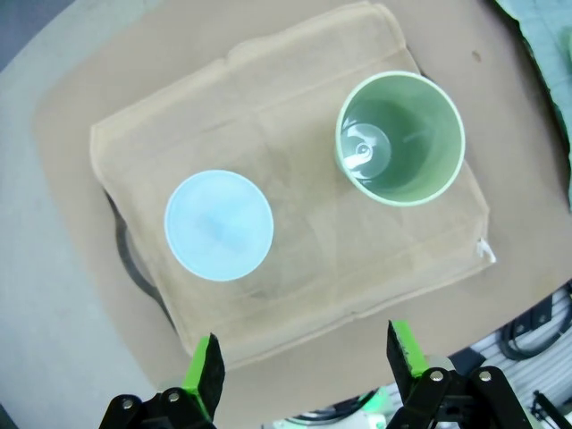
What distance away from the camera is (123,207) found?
353mm

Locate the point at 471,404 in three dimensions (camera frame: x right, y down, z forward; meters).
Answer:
(0.059, 0.057, 0.077)

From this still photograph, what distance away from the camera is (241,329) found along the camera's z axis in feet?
1.236

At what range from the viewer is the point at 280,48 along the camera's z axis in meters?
0.323

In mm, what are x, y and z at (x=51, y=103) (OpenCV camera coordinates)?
(-302, -156, 333)

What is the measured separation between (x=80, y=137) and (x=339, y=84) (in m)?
0.316

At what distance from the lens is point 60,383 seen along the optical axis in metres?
0.419

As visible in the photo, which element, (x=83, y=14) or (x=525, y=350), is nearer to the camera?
(x=83, y=14)

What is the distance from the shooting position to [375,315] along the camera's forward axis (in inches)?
15.39

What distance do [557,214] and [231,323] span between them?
0.517 meters

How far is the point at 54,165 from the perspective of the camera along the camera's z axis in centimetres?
34.5

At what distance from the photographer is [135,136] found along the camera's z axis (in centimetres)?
33.9

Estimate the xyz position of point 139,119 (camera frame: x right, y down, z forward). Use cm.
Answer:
(-16.1, -11.7, 33.5)

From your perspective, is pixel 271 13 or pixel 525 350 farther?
pixel 525 350

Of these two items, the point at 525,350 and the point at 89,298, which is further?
the point at 525,350

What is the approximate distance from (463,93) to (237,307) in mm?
387

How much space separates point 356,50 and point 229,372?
42.8cm

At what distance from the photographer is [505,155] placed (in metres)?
0.362

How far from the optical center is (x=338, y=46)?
32.1cm

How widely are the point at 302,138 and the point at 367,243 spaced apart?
5.41 inches

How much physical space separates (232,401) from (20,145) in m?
0.471
